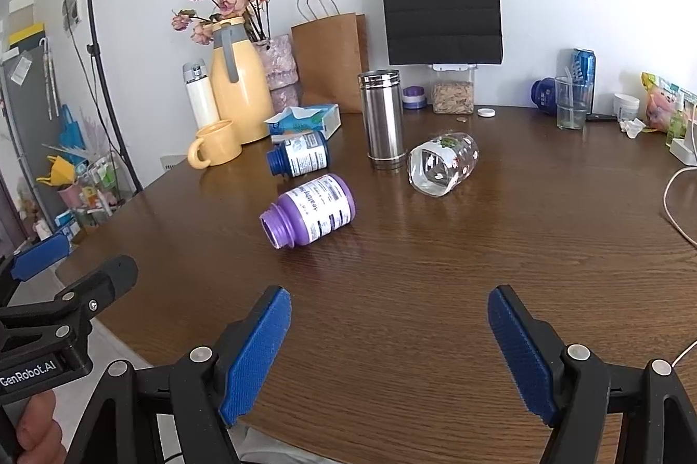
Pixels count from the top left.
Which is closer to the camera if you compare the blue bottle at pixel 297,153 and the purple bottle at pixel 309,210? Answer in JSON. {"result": "purple bottle"}
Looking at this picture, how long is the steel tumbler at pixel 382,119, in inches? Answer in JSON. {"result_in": 6.0}
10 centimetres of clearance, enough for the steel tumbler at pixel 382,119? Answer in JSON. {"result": true}
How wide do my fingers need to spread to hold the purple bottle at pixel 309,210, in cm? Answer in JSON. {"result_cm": 6.2}
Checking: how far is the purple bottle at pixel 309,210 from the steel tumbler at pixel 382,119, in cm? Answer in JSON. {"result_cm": 20.2}
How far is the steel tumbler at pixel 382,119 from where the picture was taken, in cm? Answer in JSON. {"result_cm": 46.6}
